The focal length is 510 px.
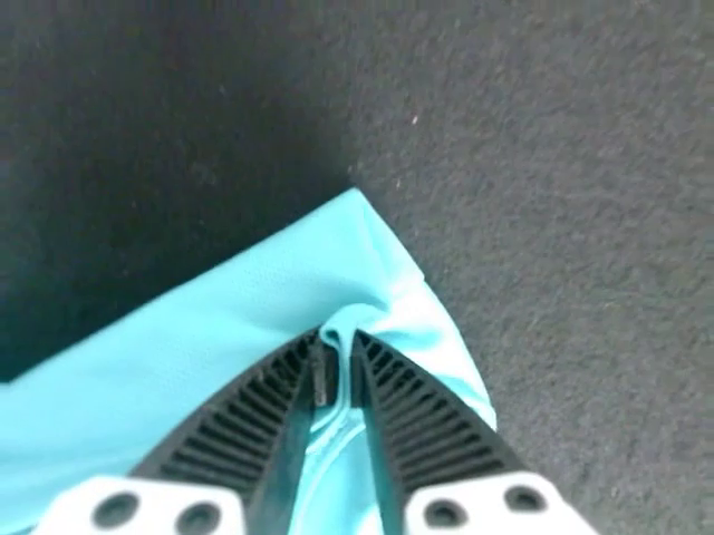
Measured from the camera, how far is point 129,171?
0.499 ft

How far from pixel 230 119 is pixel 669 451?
0.547 feet

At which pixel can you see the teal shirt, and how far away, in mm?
[223,334], 142 mm

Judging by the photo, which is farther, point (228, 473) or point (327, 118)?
point (327, 118)

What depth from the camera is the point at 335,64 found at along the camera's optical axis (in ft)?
0.491

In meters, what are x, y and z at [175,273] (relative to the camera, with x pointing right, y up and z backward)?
(-0.053, -0.004, -0.153)

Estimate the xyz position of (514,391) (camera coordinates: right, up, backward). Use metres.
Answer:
(0.050, -0.040, -0.154)

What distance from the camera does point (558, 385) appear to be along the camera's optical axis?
0.154 metres

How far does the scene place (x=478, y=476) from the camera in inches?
3.20

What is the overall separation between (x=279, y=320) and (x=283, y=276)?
0.012 metres

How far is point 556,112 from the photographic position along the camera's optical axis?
150mm

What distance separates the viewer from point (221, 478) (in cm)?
8.4

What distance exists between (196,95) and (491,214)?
0.094 metres

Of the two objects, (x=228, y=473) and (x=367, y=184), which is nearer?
(x=228, y=473)

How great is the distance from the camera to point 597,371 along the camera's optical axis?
0.154m

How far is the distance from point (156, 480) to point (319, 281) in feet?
0.229

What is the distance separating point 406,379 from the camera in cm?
10.9
